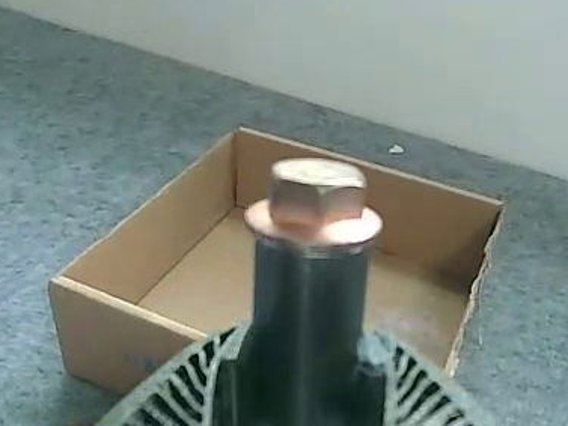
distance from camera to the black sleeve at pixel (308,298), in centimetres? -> ~10.3 cm.
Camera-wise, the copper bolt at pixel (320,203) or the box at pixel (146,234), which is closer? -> The copper bolt.
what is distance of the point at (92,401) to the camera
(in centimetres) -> ~29.7 cm.
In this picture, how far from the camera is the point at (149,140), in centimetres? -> ~47.9 cm.
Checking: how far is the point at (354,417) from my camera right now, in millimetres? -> ~112 mm.
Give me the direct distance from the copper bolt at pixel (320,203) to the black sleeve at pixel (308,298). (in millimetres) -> ~15 mm.
